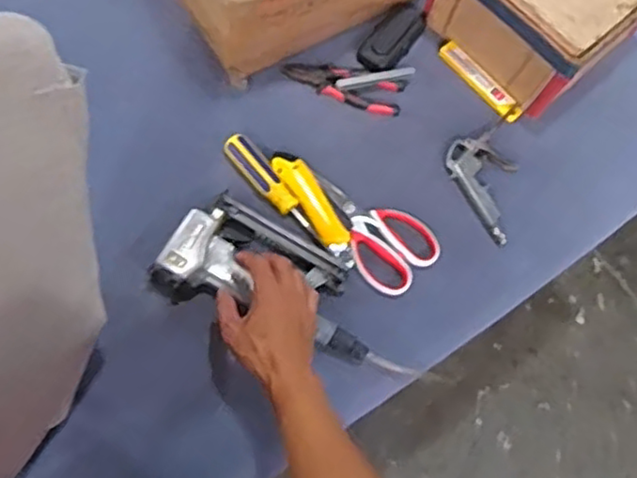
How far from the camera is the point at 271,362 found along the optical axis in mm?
617

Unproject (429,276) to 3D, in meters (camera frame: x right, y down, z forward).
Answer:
(0.133, 0.045, 0.801)

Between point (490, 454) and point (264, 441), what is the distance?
908 mm

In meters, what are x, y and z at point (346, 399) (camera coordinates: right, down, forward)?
(0.032, 0.186, 0.766)

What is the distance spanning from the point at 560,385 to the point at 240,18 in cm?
116.7

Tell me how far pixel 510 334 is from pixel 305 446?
3.647 feet

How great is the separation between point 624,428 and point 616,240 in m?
0.454

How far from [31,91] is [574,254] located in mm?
658

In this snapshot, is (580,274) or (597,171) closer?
(597,171)

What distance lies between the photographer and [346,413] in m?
0.761

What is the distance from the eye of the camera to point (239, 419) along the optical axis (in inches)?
28.51

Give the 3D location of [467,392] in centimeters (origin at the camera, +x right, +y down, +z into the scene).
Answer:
(33.5, 34.5, 150.6)

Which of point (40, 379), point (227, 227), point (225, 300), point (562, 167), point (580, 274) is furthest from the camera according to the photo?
point (580, 274)

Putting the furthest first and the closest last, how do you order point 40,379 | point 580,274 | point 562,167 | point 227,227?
1. point 580,274
2. point 562,167
3. point 227,227
4. point 40,379

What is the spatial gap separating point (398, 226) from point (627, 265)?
106.5 centimetres

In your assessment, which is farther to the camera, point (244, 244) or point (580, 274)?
point (580, 274)

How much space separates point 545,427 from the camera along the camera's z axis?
1.506m

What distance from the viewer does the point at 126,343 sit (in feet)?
2.421

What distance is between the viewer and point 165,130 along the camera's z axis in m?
0.809

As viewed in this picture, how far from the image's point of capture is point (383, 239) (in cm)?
80.1

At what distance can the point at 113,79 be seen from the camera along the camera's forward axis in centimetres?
80.8

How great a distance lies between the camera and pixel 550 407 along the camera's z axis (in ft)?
4.987

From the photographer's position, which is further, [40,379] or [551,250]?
[551,250]
